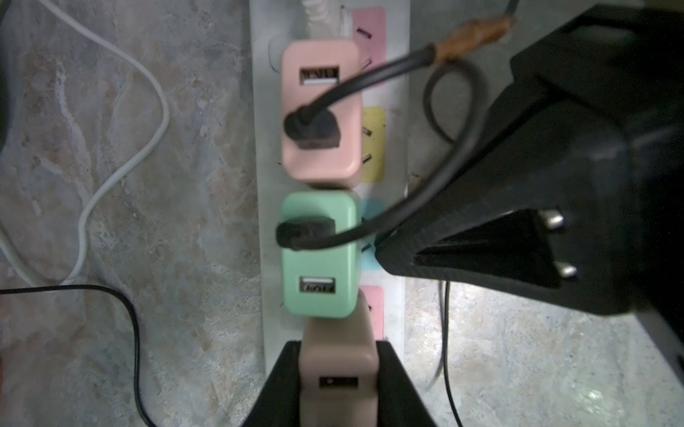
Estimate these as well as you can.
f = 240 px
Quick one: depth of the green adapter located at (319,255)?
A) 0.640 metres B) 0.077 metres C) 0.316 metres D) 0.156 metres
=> B
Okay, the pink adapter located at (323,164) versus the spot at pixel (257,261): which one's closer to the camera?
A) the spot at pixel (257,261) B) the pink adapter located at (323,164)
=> B
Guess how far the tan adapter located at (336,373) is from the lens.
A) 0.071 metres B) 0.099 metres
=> A
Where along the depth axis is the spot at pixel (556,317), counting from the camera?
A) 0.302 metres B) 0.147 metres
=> B
